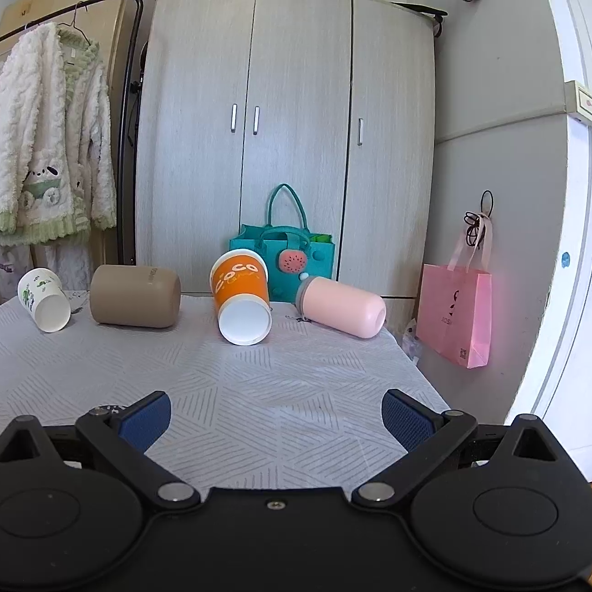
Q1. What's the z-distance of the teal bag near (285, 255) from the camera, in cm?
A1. 92.1

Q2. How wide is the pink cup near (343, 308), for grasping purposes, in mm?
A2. 60

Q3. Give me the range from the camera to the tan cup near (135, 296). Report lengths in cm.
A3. 37.7

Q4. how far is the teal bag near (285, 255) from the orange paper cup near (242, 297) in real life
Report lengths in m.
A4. 0.574

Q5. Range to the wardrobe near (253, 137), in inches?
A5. 39.0

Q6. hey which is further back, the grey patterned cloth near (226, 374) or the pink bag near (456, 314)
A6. pink bag

